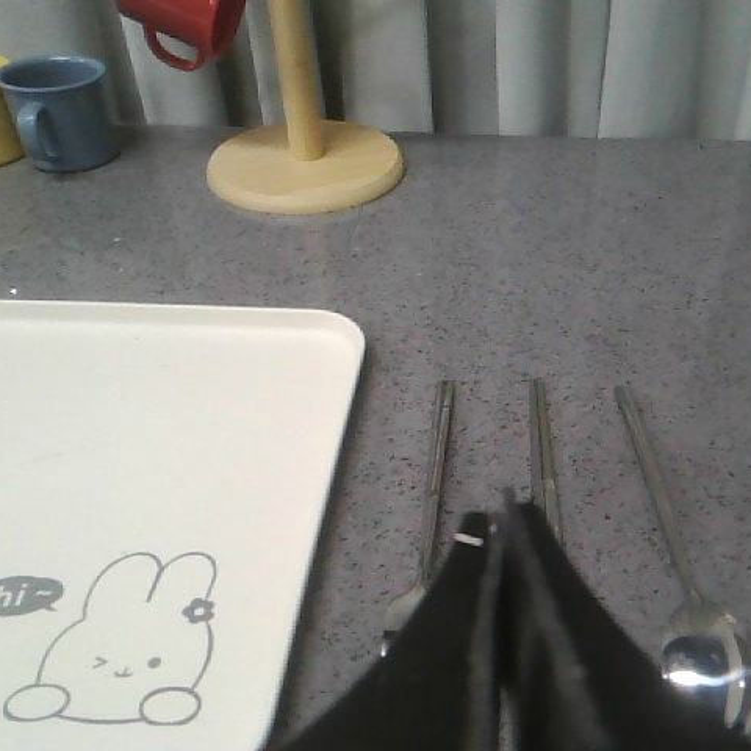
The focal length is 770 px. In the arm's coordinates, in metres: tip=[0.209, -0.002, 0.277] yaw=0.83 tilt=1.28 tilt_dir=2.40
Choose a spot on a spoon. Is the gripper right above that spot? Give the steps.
Spoon: pixel (709, 661)
Spot straight below the gripper: below the picture
Offset right in the picture ≈ 0.073 m
Offset up in the picture ≈ 0.088 m
Picture right, in the arm's axes = (cos(yaw), sin(yaw)) = (cos(0.83), sin(0.83)) = (0.675, 0.738)
Picture up, in the arm's axes = (-sin(yaw), cos(yaw)) = (-0.738, 0.675)
Move = offset right × picture right + offset up × picture up = 0.073 × (0.675, 0.738) + 0.088 × (-0.738, 0.675) = (-0.016, 0.113) m
Goal = tip + move = (0.209, -0.002) + (-0.016, 0.113) = (0.193, 0.111) m
Distance to move = √((-0.016)² + 0.113²) = 0.114 m
Lined up (within 0.02 m)? 0.114 ≥ 0.02, so no
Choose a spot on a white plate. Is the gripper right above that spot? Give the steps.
White plate: pixel (168, 437)
Spot straight below the gripper: below the picture
Offset right in the picture ≈ -0.164 m
Offset up in the picture ≈ 0.201 m
Picture right, in the arm's axes = (cos(yaw), sin(yaw)) = (cos(0.83), sin(0.83)) = (0.675, 0.738)
Picture up, in the arm's axes = (-sin(yaw), cos(yaw)) = (-0.738, 0.675)
Move = offset right × picture right + offset up × picture up = -0.164 × (0.675, 0.738) + 0.201 × (-0.738, 0.675) = (-0.259, 0.015) m
Goal = tip + move = (0.209, -0.002) + (-0.259, 0.015) = (-0.050, 0.013) m
Distance to move = √((-0.259)² + 0.015²) = 0.259 m
Lined up (within 0.02 m)? 0.259 ≥ 0.02, so no
